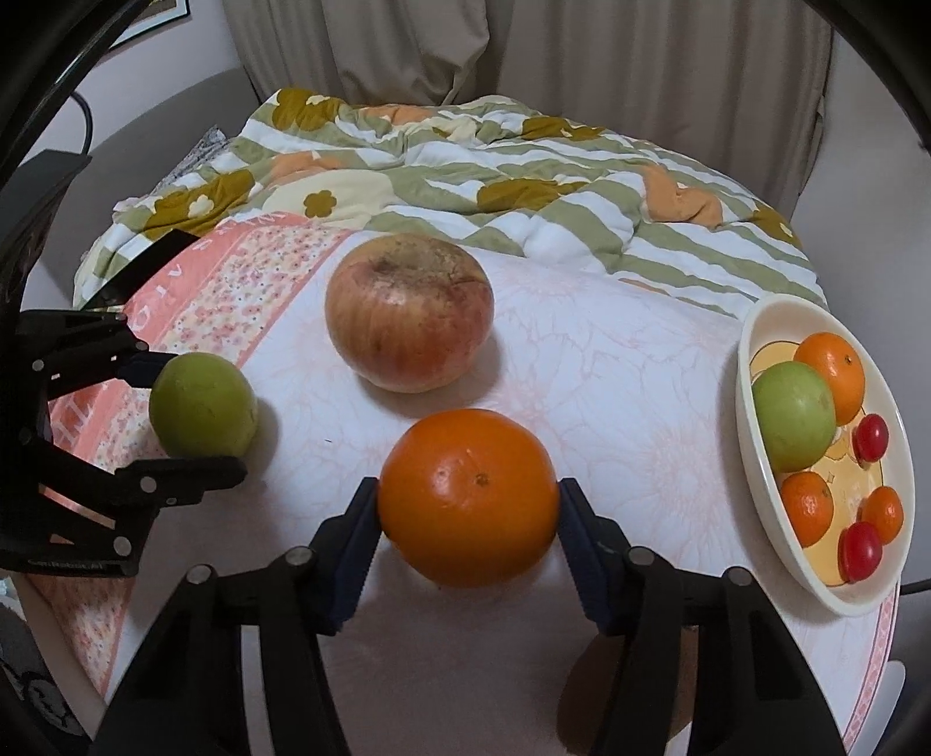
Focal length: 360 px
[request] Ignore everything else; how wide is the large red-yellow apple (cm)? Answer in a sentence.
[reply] For the large red-yellow apple, the width is 6.7 cm.
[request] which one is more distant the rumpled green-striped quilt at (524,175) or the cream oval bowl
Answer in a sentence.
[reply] Between the rumpled green-striped quilt and the cream oval bowl, the greater distance from the camera belongs to the rumpled green-striped quilt.
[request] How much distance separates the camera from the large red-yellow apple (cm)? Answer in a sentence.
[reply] Along the camera's viewing axis, the large red-yellow apple is 11.8 cm out.
